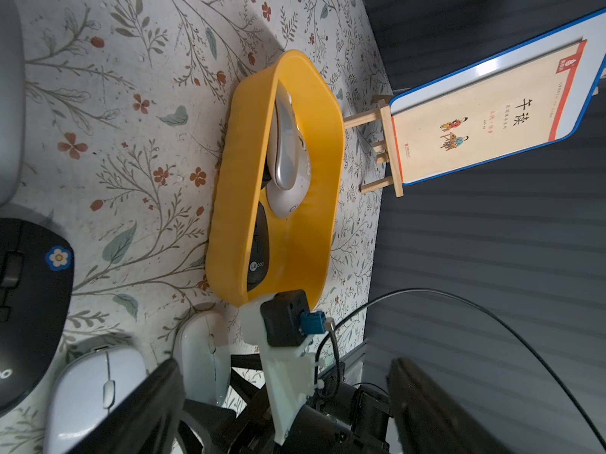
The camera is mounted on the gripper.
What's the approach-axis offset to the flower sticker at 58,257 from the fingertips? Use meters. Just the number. 0.057
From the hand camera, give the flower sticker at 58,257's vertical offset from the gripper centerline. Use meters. up by 0.010
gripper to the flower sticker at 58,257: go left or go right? left
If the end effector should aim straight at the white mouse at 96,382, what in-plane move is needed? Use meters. left by 0.116, down by 0.064
